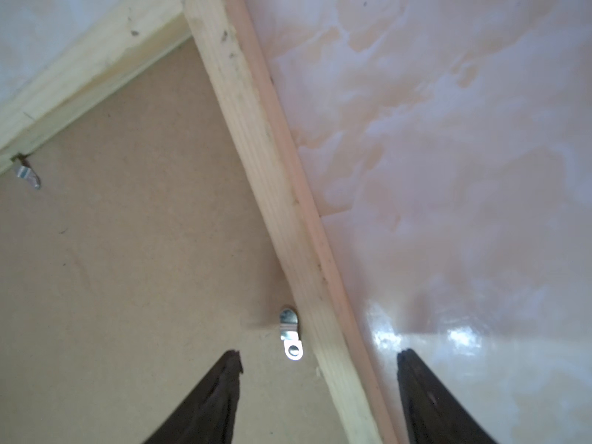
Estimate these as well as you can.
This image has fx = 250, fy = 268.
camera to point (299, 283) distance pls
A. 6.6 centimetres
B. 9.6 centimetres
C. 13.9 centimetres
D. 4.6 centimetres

B

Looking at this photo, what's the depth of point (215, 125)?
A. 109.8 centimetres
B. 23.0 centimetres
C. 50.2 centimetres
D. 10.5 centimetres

D

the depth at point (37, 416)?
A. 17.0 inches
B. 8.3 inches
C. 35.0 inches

B

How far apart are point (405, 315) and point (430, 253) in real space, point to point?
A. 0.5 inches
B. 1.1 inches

B

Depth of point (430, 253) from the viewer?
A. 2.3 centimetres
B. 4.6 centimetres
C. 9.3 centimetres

C

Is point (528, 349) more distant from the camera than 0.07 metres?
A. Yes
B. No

A

